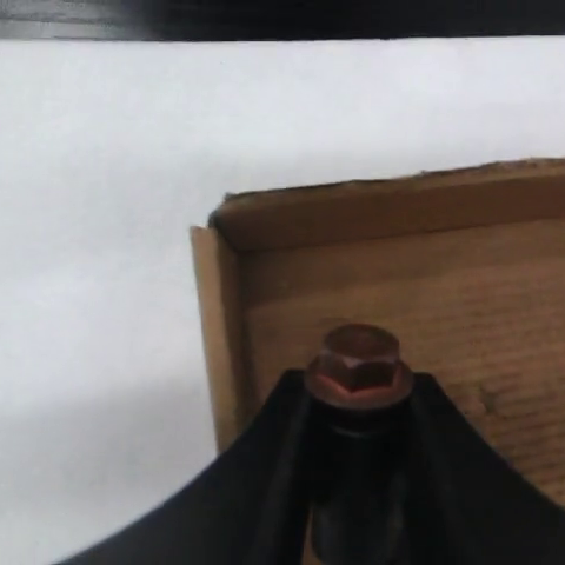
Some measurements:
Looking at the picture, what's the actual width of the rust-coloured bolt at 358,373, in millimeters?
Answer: About 18 millimeters, judging by the image.
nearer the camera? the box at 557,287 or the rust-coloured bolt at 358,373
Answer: The rust-coloured bolt sits closer.
